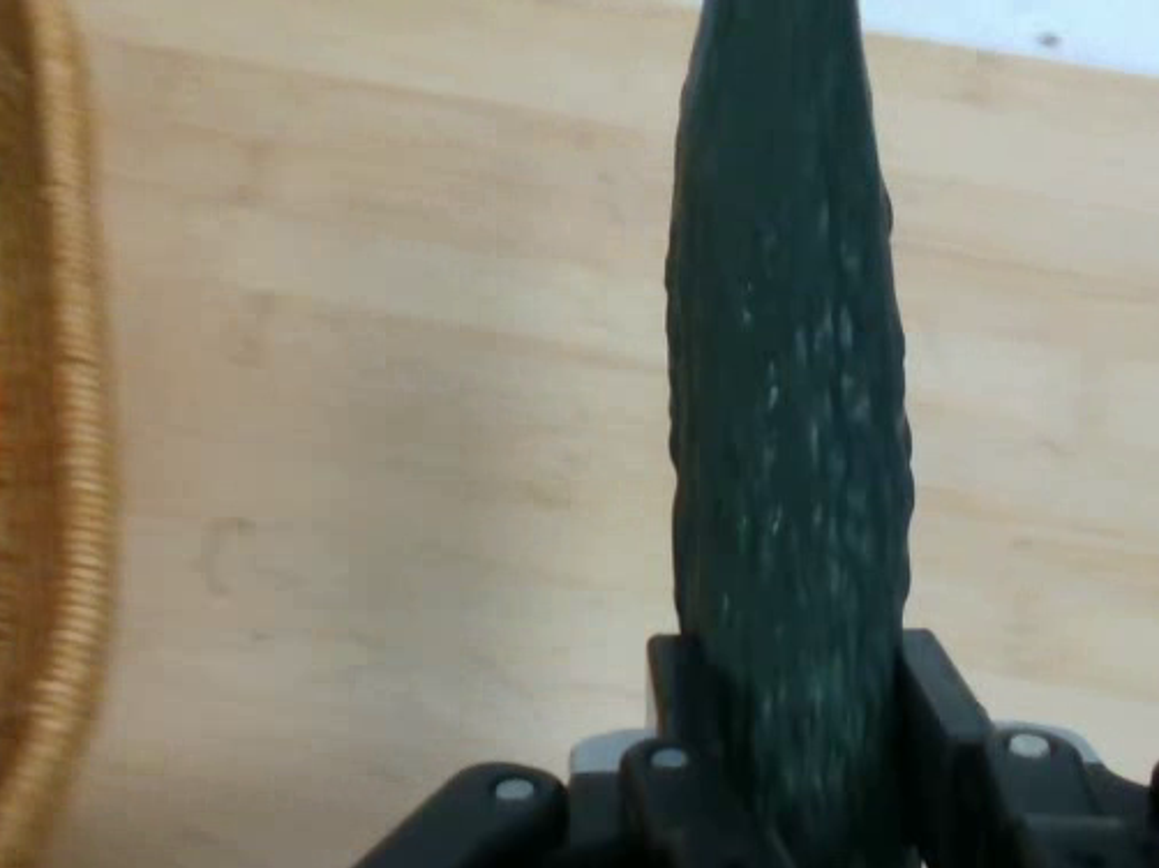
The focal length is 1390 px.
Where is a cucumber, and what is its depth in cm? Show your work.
Position in the image: (793, 506)
Edges: (678, 467), (908, 461)
Size in the image = √((908 − 678)² + (467 − 461)²) = 230 px
True size ≈ 3.0 cm
Depth = focal length × true size ÷ size in the image = 1390 × 3.0 ÷ 230 = 18.1 cm
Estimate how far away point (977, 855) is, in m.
0.150
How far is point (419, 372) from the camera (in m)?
0.390
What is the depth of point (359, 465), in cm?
38.2
